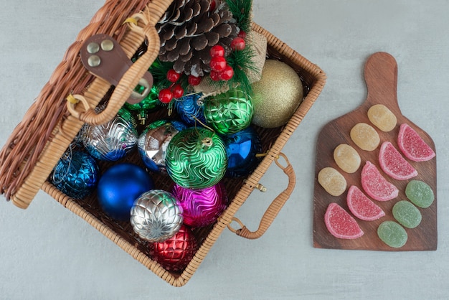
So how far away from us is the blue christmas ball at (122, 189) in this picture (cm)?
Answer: It's roughly 67.4 cm from the lens.
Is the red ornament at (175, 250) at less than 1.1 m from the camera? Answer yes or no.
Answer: yes
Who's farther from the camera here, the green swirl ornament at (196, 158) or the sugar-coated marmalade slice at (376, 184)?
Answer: That would be the sugar-coated marmalade slice.
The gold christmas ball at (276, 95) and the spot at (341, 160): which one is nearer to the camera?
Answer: The gold christmas ball at (276, 95) is closer.
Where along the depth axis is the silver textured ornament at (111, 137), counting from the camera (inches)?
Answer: The depth is 26.5 in.
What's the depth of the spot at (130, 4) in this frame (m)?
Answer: The spot at (130, 4) sits about 0.570 m away.
